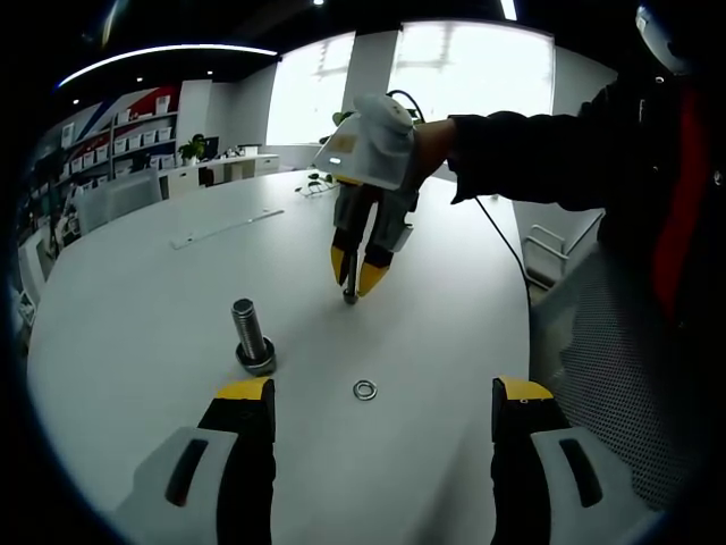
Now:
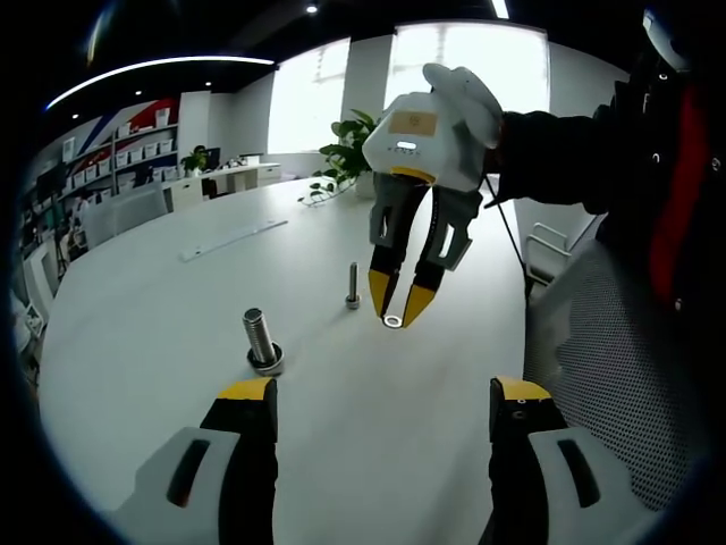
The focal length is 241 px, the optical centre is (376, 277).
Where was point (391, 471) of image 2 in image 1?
[391, 479]
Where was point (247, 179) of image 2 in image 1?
[245, 170]
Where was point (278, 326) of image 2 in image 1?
[271, 319]
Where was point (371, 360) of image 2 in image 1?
[369, 358]
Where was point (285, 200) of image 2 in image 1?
[282, 190]
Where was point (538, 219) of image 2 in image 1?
[536, 221]
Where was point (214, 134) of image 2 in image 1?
[214, 123]
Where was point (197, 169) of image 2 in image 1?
[195, 158]
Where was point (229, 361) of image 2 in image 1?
[217, 355]
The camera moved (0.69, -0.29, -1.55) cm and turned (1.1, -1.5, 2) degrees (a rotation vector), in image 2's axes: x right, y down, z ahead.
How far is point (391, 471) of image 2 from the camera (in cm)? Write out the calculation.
In image 1: (391, 479)
Lens distortion: too large to triangulate
Depth: about 13.3 cm
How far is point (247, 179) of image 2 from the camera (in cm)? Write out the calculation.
In image 1: (245, 170)
Lens distortion: too large to triangulate
Depth: about 265.3 cm
